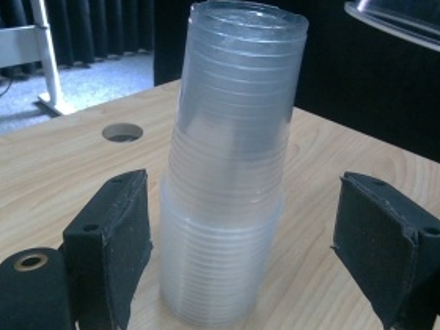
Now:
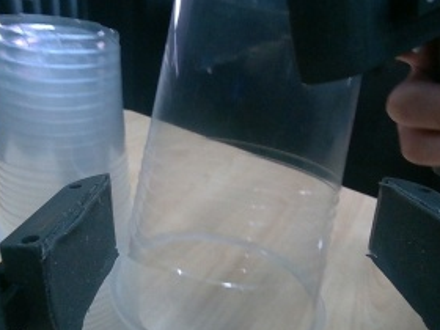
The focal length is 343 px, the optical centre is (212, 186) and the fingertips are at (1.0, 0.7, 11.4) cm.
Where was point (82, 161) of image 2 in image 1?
[252, 143]
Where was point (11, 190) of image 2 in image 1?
[186, 160]
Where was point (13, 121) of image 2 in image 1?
[201, 101]
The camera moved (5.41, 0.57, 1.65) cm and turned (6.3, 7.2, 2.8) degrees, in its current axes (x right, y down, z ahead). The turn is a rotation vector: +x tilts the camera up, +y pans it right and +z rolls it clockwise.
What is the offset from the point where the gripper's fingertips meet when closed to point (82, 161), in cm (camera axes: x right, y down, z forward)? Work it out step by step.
Same point in image 1: (252, 143)
Lens distortion: small
With the camera's turn undone = (252, 143) rotated by (-6.3, -7.2, -2.8) degrees = (207, 180)
Disparity in x = 207 - 82 = 125 px
Pixels from centre = 207 - 212 = -5 px
Depth = (focal length × move right - pixels from centre × move ahead) / disparity = (343 × 5.41 - (-5) × 1.65) / 125 = (1855.63 - (-8.25)) / 125 = 1863.88 / 125 = 14.9 cm
Right of the camera = (x - centre x) × depth / focal length = (82 - 212) × 14.9 / 343 = -5.6 cm
Down from the camera = (y - centre y) × depth / focal length = (161 - 186) × 14.9 / 343 = -1.1 cm
From the fingertips = (right, down, depth) - fingertips = (-5.6, -1.1, 14.9) - (1.0, 0.7, 11.4) = (-6.6, -1.8, 3.5) cm
Is that point where the fingertips would close? no
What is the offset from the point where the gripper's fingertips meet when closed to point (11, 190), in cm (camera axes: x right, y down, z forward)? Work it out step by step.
Same point in image 1: (186, 160)
Lens distortion: small
With the camera's turn undone = (186, 160) rotated by (-6.3, -7.2, -2.8) degrees = (142, 200)
Disparity in x = 142 - 11 = 131 px
Pixels from centre = 142 - 212 = -70 px
Depth = (focal length × move right - pixels from centre × move ahead) / disparity = (343 × 5.41 - (-70) × 1.65) / 131 = (1855.63 - (-115.5)) / 131 = 1971.13 / 131 = 15.0 cm
Right of the camera = (x - centre x) × depth / focal length = (11 - 212) × 15.0 / 343 = -8.8 cm
Down from the camera = (y - centre y) × depth / focal length = (190 - 186) × 15.0 / 343 = 0.2 cm
From the fingertips = (right, down, depth) - fingertips = (-8.8, 0.2, 15.0) - (1.0, 0.7, 11.4) = (-9.8, -0.5, 3.6) cm
Is that point where the fingertips would close? no
